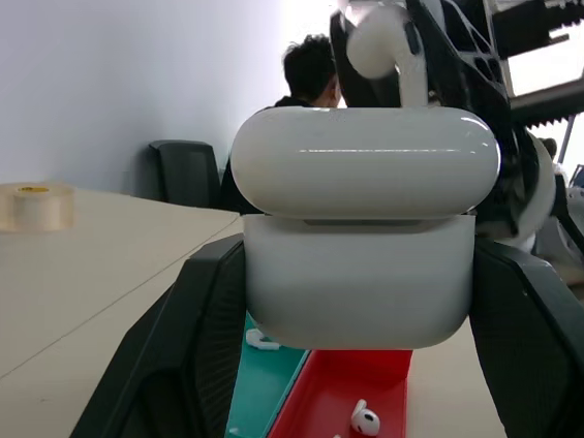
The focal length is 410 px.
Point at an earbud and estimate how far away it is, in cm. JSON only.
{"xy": [366, 423], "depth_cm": 28.2}
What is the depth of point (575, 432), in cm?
6.2
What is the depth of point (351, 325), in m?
0.088
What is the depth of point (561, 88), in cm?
13.7
